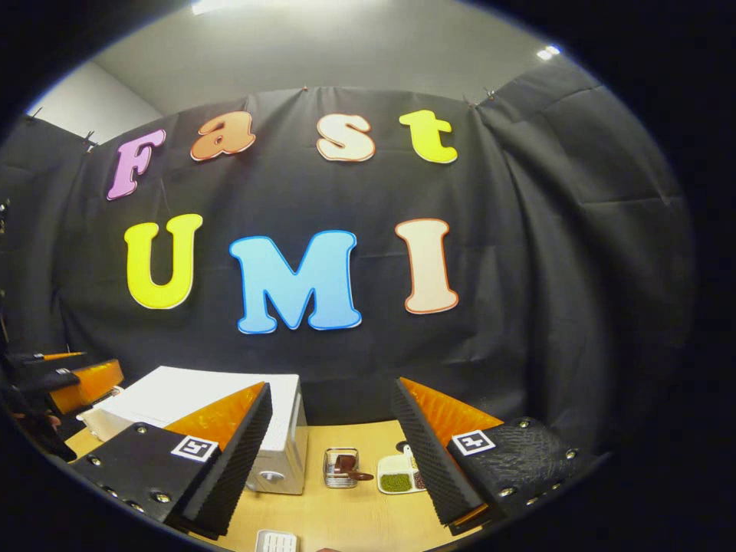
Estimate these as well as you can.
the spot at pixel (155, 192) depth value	19.3 in
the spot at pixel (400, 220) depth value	26.6 in
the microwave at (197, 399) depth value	13.7 in
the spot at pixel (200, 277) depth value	21.7 in
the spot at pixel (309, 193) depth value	24.5 in
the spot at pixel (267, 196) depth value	23.4 in
